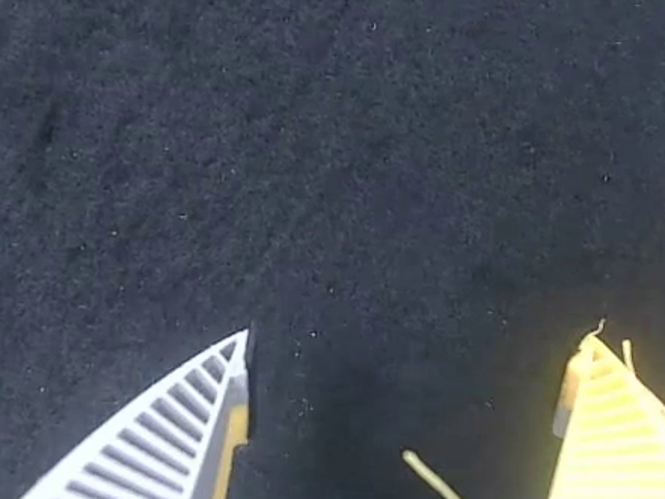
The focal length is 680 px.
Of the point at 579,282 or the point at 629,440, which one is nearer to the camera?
the point at 629,440

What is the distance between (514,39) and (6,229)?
16.4 centimetres

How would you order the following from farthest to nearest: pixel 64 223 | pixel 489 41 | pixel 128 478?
pixel 489 41, pixel 64 223, pixel 128 478

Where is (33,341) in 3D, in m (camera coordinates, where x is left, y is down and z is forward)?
(0.074, 0.023, 0.169)

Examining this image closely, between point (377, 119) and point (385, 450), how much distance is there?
3.76 inches

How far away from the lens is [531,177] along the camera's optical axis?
0.687ft

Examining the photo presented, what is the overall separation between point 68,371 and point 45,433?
0.049ft

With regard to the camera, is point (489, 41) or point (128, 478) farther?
point (489, 41)

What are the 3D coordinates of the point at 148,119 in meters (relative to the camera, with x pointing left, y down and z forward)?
(0.052, -0.036, 0.193)

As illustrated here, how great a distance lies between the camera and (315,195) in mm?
195

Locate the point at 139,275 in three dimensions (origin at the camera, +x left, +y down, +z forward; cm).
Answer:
(5.0, 0.7, 17.9)

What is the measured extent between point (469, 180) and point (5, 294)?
131 mm

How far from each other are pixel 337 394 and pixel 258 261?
41 mm

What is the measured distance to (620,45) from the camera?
0.760 feet

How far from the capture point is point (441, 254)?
19.6 centimetres

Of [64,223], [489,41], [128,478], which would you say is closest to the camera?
[128,478]

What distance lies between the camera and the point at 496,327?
19.2 cm

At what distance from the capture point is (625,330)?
0.20 metres

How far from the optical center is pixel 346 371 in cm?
18.0

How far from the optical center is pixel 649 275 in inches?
8.12

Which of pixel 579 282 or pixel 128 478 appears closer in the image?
pixel 128 478

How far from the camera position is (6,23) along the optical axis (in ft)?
0.64

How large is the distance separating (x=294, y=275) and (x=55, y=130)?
0.08 m
